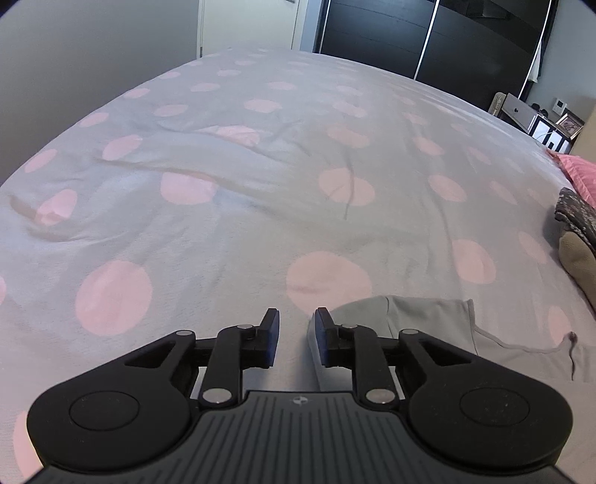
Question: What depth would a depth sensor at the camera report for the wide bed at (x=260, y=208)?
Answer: The range from the camera to the wide bed at (x=260, y=208) is 0.281 m.

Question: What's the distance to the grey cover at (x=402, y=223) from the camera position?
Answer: By my estimate, the grey cover at (x=402, y=223) is 0.306 m from the camera.

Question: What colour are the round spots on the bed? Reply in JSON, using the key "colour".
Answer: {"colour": "pink"}

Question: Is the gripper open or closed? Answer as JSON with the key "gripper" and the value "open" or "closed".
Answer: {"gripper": "open"}

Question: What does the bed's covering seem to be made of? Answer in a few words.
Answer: Woven fabric

